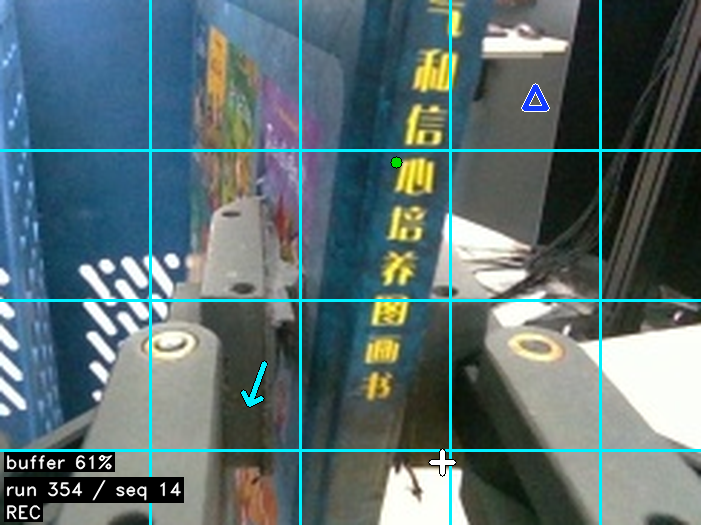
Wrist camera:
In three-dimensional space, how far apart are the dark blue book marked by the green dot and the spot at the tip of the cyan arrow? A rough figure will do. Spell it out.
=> four centimetres
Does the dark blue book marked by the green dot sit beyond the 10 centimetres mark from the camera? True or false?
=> false
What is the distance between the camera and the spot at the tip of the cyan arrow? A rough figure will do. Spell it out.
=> nine centimetres
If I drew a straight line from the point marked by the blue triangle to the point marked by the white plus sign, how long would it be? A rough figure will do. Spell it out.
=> one hundred seventy-three centimetres
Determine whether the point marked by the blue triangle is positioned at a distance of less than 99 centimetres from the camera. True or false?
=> false
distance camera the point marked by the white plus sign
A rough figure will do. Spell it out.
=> nine centimetres
